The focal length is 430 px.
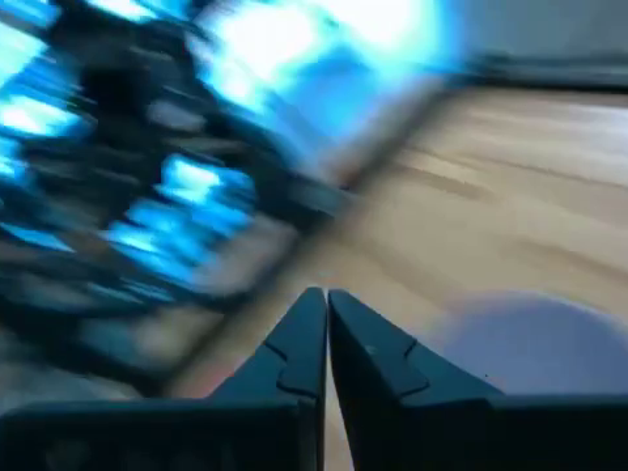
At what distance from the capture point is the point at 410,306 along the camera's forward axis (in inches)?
20.58

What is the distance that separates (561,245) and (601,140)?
161 mm

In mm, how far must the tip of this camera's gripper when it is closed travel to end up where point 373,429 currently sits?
40

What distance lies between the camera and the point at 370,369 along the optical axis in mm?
73

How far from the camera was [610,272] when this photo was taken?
417 millimetres

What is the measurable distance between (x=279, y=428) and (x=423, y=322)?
0.488m

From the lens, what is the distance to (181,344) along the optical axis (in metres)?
0.722

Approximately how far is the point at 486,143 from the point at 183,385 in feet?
1.934

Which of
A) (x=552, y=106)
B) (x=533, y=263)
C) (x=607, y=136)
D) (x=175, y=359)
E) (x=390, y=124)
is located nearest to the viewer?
(x=533, y=263)

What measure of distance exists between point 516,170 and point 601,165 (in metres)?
0.094

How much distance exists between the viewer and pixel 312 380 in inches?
2.46

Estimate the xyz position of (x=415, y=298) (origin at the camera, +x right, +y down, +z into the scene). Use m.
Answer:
(0.123, 0.077, 0.526)

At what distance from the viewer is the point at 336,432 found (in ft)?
1.535

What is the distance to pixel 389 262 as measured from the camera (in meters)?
0.593

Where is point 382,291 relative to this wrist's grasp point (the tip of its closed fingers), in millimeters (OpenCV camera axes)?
(84, 55, 455)

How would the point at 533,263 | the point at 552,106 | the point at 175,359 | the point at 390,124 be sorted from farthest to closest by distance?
the point at 390,124
the point at 175,359
the point at 552,106
the point at 533,263

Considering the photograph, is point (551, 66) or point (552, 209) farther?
point (551, 66)

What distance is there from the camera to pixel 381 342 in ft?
0.251

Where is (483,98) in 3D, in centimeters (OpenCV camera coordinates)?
(27.8, -22.5, 71.0)

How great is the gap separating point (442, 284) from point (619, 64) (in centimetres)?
38.6

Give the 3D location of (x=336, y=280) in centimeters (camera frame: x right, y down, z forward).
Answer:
(3.3, 6.6, 62.9)

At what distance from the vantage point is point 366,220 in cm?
67.8

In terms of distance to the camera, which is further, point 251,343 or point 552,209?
point 251,343

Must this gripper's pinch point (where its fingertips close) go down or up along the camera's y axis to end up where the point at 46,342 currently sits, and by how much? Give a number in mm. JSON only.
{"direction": "down", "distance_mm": 119}

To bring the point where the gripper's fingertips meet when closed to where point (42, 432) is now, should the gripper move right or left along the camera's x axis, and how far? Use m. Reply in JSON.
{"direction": "left", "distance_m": 0.028}

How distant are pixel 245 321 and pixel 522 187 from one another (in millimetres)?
443
